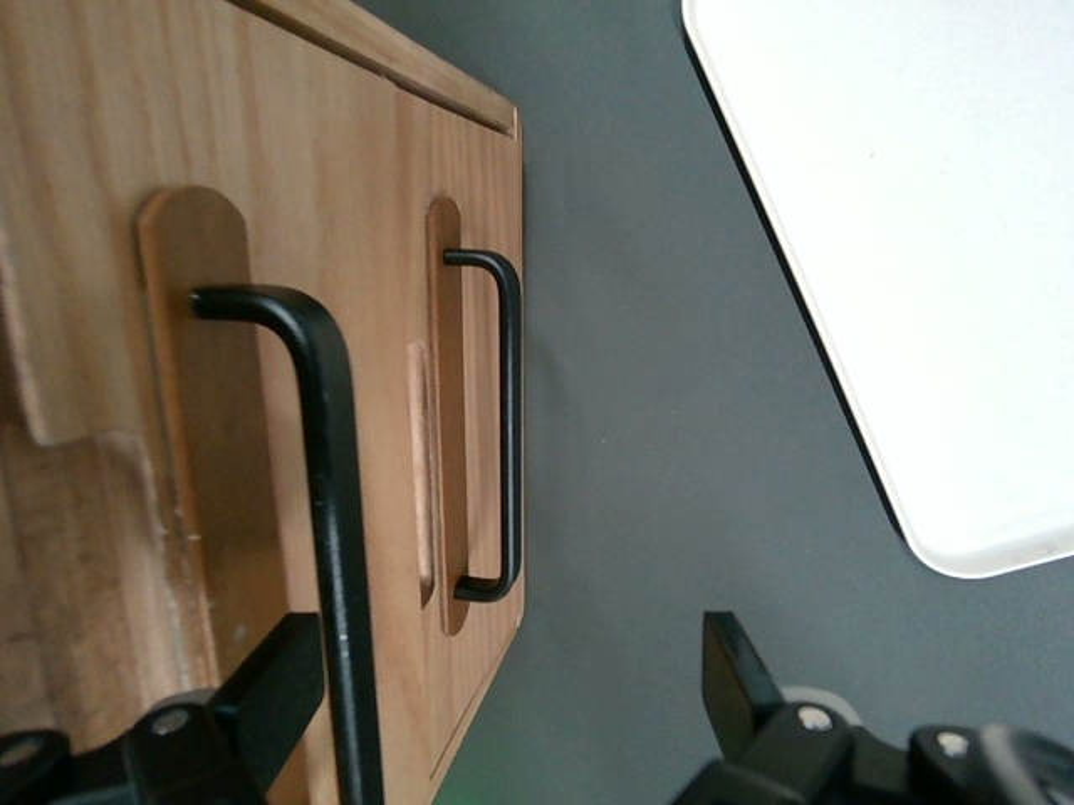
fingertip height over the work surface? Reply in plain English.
The fingertips are 26.9 centimetres off the work surface.
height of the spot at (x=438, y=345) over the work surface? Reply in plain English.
Relative to the work surface, the height of the spot at (x=438, y=345) is 14.2 centimetres.
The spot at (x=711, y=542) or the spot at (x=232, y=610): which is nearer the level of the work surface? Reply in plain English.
Of the spot at (x=711, y=542) and the spot at (x=232, y=610), the spot at (x=711, y=542) is lower.
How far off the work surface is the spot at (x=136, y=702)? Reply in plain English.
Measured up from the work surface, the spot at (x=136, y=702) is at 30.4 centimetres.
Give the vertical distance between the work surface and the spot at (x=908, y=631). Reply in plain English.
Relative to the work surface, the height of the spot at (x=908, y=631) is 0.0 centimetres.
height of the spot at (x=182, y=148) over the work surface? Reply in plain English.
The spot at (x=182, y=148) is 27.2 centimetres above the work surface.
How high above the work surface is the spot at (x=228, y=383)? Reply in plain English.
The spot at (x=228, y=383) is 27.2 centimetres above the work surface.
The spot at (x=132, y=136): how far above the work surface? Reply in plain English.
Measured up from the work surface, the spot at (x=132, y=136) is at 28.5 centimetres.
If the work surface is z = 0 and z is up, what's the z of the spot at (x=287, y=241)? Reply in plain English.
Measured up from the work surface, the spot at (x=287, y=241) is at 23.8 centimetres.
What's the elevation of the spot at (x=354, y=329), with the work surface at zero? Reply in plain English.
Relative to the work surface, the height of the spot at (x=354, y=329) is 20.5 centimetres.
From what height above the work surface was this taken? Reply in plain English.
The lens's height over the work surface is 39.7 centimetres.
